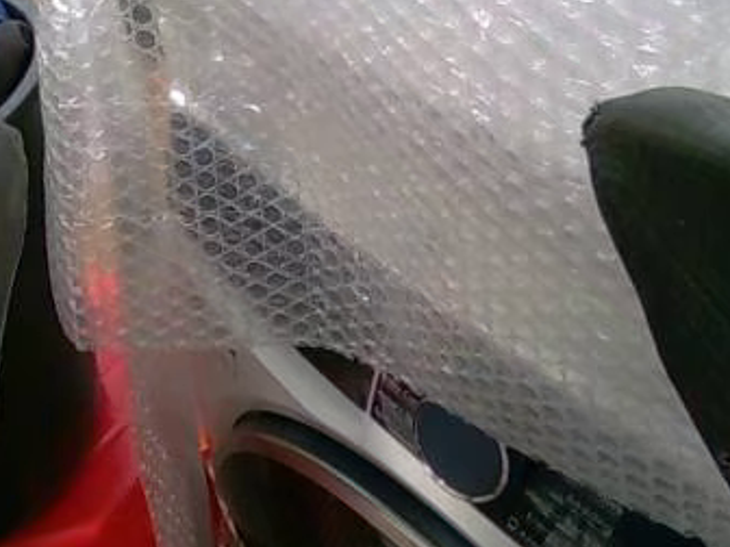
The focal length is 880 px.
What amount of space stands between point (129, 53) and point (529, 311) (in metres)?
0.185

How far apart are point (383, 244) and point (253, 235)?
7.3cm

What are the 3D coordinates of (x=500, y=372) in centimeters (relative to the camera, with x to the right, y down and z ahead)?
(4.0, 2.9, 27.8)

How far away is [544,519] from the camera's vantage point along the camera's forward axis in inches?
14.09

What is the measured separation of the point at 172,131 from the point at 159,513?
0.302 metres

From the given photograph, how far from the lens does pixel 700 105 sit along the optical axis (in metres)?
0.091

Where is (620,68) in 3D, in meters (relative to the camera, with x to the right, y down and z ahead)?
(0.050, -0.041, 0.180)

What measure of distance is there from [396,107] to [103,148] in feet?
0.509

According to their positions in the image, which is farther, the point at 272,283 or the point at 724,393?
the point at 272,283

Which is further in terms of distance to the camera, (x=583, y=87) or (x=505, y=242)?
(x=505, y=242)

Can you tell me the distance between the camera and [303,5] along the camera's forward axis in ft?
0.829

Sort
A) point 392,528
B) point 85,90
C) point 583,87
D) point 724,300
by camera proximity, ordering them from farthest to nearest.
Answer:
1. point 392,528
2. point 85,90
3. point 583,87
4. point 724,300

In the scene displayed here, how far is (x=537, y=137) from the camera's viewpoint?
0.208 meters

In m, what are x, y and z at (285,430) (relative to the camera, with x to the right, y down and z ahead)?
(-0.043, 0.082, 0.477)

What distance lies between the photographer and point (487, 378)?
287 mm

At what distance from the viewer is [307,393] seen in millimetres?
432

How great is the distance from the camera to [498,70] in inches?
8.12

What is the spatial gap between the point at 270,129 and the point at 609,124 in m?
0.222

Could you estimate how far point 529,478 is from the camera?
1.151ft

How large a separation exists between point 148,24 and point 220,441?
0.956ft

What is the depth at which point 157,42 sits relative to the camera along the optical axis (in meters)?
0.325

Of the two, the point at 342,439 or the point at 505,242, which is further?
the point at 342,439

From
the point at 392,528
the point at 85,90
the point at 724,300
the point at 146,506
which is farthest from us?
the point at 146,506
